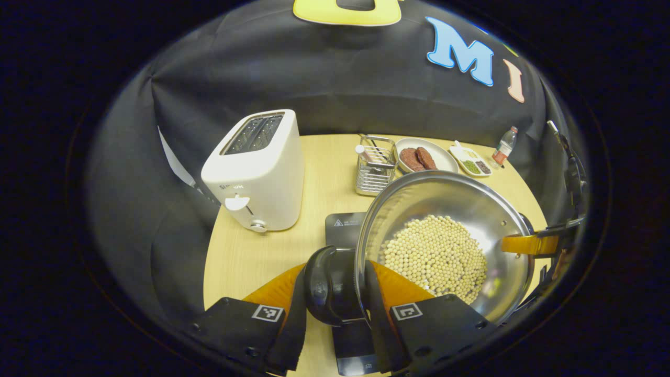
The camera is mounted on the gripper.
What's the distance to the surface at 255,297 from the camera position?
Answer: 7.7 centimeters
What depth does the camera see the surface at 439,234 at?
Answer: 20.8 centimeters
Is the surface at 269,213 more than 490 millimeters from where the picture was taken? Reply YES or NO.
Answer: NO
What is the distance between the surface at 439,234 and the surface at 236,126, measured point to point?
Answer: 40.7 centimeters
